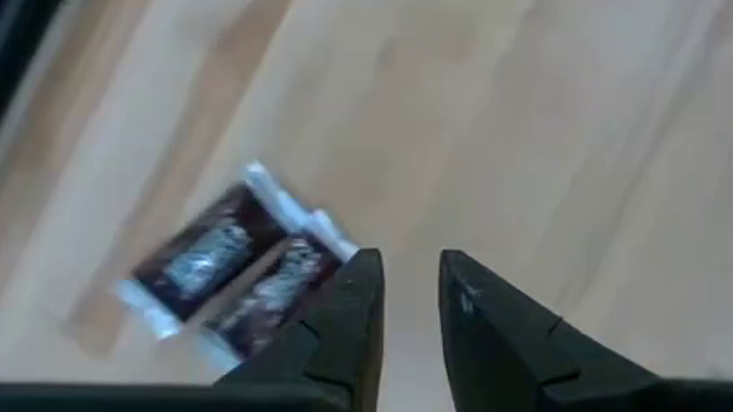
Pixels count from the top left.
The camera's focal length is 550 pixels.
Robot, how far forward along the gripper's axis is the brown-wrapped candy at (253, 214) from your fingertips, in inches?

About 4.2 inches.

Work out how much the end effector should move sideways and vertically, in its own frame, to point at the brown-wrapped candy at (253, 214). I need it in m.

Move 0.056 metres to the left and 0.033 metres down.

